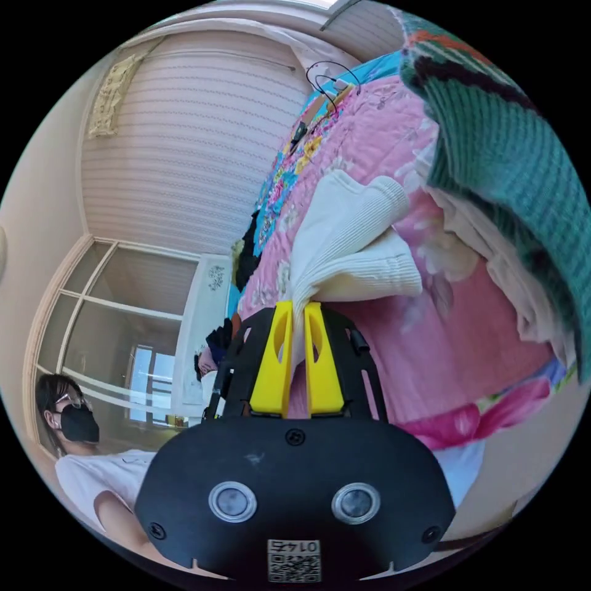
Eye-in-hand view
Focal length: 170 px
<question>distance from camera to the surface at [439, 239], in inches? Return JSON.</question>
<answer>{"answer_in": 5.5}</answer>
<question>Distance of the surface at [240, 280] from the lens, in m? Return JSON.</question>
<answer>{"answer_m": 1.217}</answer>
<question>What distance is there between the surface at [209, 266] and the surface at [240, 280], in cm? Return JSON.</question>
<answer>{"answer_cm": 91.0}</answer>
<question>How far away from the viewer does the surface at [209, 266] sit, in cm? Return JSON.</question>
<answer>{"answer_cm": 185.2}</answer>
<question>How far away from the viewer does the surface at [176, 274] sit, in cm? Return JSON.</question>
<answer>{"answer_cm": 182.0}</answer>
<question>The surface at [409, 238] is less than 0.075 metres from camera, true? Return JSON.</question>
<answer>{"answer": false}</answer>
